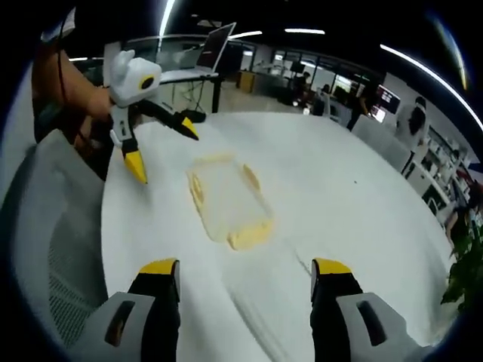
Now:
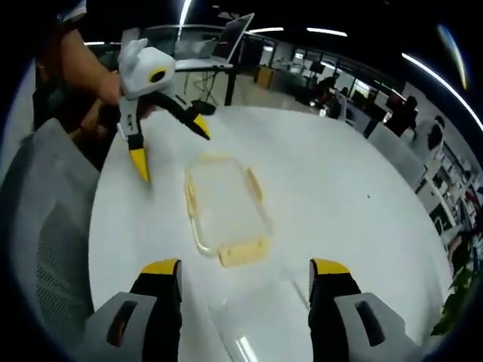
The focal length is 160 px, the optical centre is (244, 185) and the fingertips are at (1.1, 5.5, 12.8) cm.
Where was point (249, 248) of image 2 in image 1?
[255, 232]
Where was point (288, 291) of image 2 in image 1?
[293, 266]
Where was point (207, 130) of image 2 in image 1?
[194, 130]
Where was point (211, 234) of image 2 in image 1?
[219, 223]
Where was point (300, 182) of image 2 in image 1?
[292, 174]
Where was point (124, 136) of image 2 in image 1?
[119, 140]
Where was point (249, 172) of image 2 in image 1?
[245, 168]
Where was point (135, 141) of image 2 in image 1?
[130, 145]
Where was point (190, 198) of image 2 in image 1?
[197, 194]
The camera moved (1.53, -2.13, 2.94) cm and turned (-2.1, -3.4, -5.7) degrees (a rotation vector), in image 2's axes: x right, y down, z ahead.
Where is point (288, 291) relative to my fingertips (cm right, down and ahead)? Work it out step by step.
Same point in image 1: (293, 266)
Lens distortion: too large to triangulate
Depth by eye ≈ 16.4 cm
Right of the camera ≈ 5.6 cm
Down from the camera ≈ 13.4 cm
Offset = (right, down, depth) - fingertips = (5.6, 13.4, 16.4) - (1.1, 5.5, 12.8) = (4.5, 7.9, 3.6) cm
Would closing now pinch that exact spot? no
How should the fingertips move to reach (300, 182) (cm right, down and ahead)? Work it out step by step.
Same point in image 1: (292, 174)
Lens distortion: small
Corrected for the turn = (292, 174) rotated by (2.1, 3.4, 5.7) degrees = (304, 173)
Parallax in y = 173 - 182 = -9 px, too small to triangulate
Depth by eye ≈ 31.3 cm
Right of the camera ≈ 11.5 cm
Down from the camera ≈ -0.7 cm
Offset = (right, down, depth) - fingertips = (11.5, -0.7, 31.3) - (1.1, 5.5, 12.8) = (10.4, -6.2, 18.5) cm
Would closing now pinch that exact spot? no
